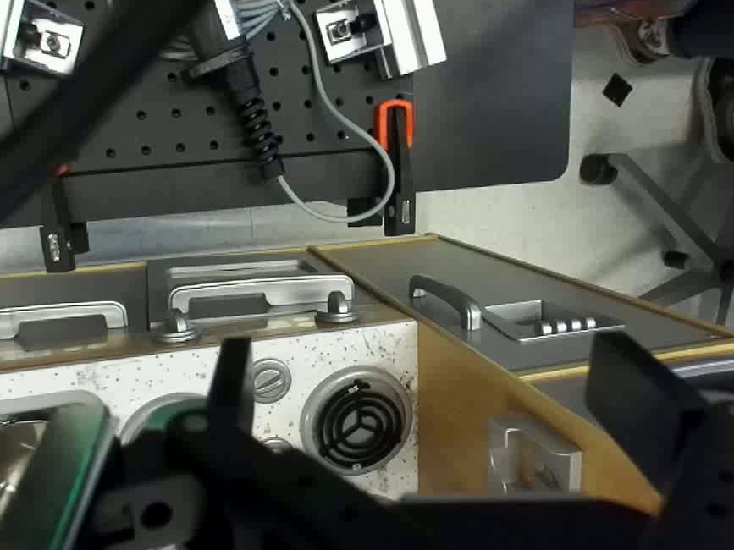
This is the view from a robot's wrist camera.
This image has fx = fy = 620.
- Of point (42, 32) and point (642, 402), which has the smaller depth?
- Point (642, 402).
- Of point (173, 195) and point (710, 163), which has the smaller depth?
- Point (173, 195).
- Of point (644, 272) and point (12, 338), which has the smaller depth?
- Point (12, 338).
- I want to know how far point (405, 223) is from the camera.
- Roughly 27.3 inches.
